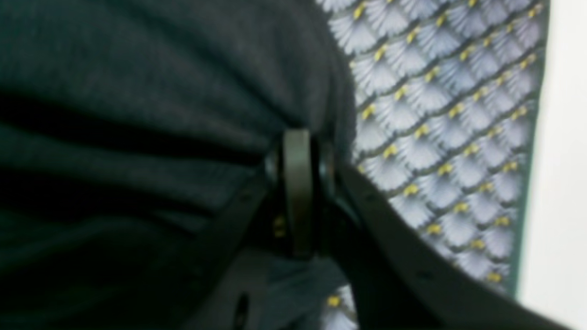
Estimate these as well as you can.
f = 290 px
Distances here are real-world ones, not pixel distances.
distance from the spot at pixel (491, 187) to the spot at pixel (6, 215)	268 millimeters
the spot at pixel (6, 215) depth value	126 millimeters
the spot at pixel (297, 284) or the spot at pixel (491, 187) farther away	the spot at pixel (491, 187)
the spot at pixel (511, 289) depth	202 millimeters
